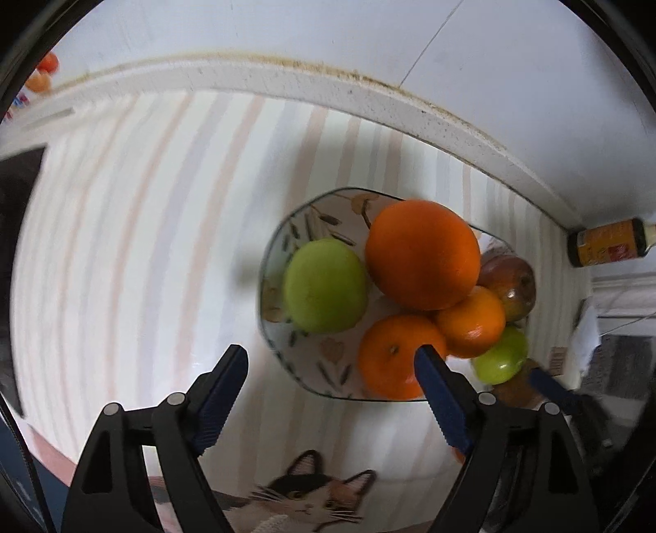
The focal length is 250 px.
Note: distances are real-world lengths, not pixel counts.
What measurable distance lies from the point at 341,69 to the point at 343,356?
9.78 inches

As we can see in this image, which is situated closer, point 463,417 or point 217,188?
point 463,417

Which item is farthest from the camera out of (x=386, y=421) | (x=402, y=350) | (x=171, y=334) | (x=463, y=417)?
(x=386, y=421)

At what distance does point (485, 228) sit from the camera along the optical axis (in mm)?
240

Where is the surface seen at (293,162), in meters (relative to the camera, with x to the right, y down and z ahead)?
(-0.031, -0.100, 0.200)

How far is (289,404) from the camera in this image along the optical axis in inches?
7.26

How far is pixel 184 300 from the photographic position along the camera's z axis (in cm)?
17.4

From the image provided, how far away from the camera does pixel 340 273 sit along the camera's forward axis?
141 millimetres

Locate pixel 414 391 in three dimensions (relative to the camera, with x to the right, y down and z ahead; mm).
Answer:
(57, 75, 148)

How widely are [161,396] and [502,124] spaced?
1.350 ft

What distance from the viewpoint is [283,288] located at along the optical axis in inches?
5.77

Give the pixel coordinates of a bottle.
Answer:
(607, 248)

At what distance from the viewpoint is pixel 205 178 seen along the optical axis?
0.600 feet

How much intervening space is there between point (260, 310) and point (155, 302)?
0.096 m

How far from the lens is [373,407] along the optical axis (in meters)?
0.198

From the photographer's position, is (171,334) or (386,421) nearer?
(171,334)

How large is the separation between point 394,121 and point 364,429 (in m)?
0.297

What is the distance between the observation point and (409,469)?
0.202 meters
